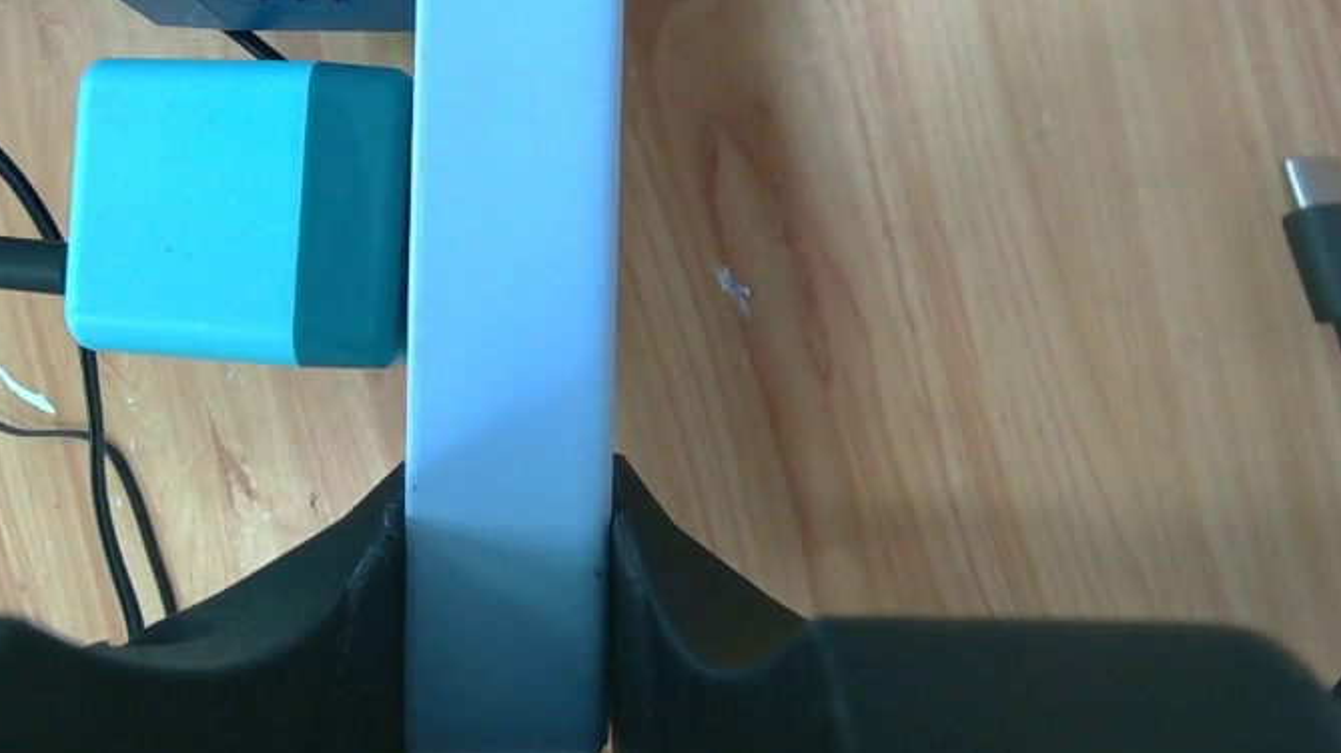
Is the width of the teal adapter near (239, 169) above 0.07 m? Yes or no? No.
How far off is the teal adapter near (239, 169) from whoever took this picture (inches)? 4.4 in.
